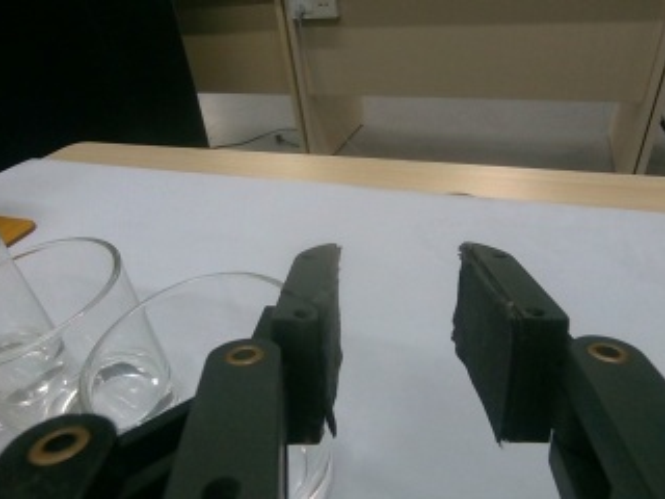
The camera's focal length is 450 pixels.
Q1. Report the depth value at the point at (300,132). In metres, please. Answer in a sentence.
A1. The distance between the camera and the point at (300,132) comes out to 1.86 m.

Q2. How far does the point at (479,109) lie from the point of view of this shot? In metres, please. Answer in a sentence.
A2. The point at (479,109) appears at a camera distance of 2.33 m.

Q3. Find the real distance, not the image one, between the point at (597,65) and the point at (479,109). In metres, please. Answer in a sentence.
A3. The estimated distance from the point at (479,109) to the point at (597,65) is 1.02 m.

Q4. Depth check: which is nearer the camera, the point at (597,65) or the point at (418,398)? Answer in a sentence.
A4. In the comparison between the point at (597,65) and the point at (418,398), the closer to the camera is the point at (418,398).

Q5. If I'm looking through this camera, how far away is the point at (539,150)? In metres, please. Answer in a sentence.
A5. Along the camera's viewing axis, the point at (539,150) is 1.88 m out.

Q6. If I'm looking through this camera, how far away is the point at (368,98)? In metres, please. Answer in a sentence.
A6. The image puts the point at (368,98) at a depth of 2.50 m.

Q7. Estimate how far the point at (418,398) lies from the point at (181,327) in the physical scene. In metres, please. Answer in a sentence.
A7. Going straight from the point at (181,327) to the point at (418,398) covers 0.11 m.

